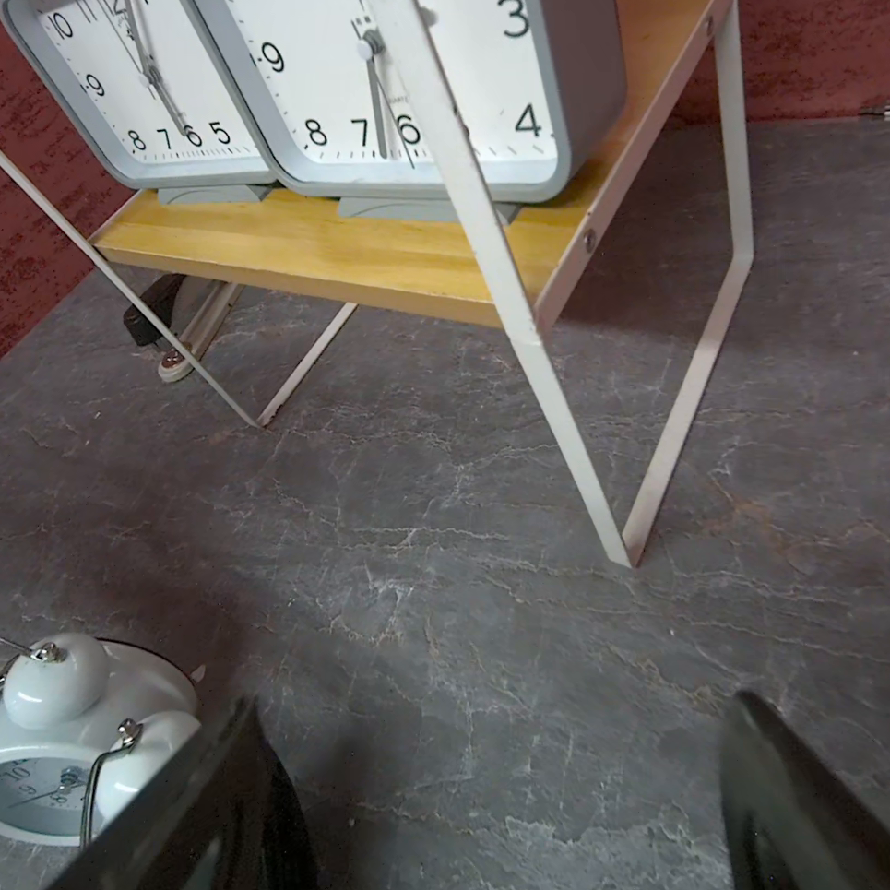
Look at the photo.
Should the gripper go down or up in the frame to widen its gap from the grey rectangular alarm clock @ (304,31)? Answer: down
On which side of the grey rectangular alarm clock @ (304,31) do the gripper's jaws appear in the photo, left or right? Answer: right
